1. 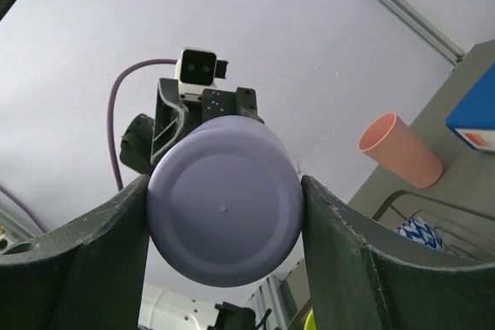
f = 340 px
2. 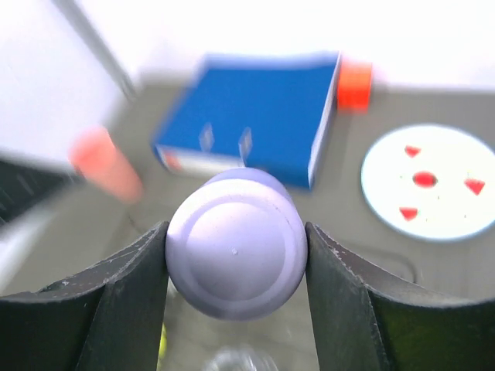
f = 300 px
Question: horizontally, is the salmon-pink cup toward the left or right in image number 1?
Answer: right

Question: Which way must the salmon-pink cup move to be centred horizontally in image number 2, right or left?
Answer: right

